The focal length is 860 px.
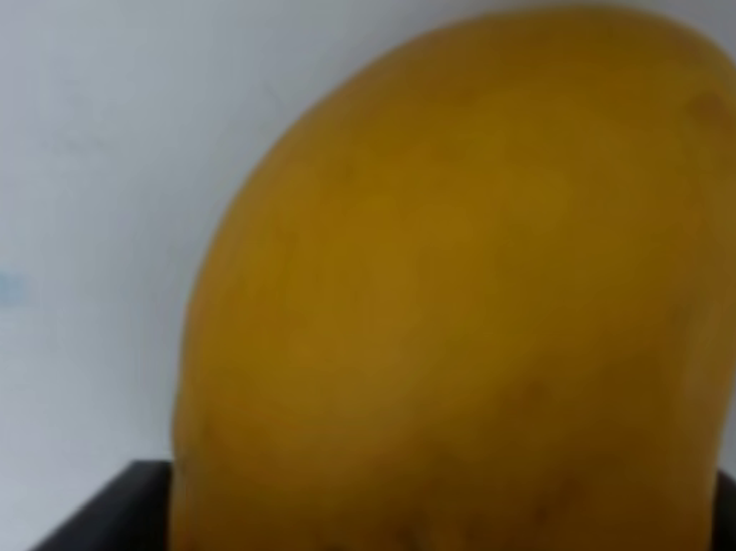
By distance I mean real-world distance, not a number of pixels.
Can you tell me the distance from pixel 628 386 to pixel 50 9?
88 mm

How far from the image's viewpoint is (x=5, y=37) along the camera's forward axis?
11.7 centimetres

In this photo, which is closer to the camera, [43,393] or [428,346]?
[428,346]

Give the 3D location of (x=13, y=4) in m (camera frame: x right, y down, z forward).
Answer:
(-0.046, -0.036, 0.116)

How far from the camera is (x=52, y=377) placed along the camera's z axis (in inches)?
5.39

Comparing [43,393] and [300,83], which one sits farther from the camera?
[43,393]

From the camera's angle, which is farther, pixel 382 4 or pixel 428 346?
pixel 382 4

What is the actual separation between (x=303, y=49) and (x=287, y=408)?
0.056 m

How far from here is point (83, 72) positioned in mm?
119

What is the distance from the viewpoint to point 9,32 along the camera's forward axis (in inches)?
4.61

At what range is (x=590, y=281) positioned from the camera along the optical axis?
0.080m

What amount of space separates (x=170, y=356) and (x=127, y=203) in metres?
0.025

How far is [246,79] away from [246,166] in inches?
0.48

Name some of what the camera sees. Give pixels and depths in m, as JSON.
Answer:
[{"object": "orange-yellow mango", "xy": [476, 324], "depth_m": 0.078}]

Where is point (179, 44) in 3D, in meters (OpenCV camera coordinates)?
(-0.025, -0.031, 0.117)

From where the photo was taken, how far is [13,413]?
0.140 meters

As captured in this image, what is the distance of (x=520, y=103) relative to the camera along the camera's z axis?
84mm

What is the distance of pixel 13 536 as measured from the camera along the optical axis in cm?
14.9
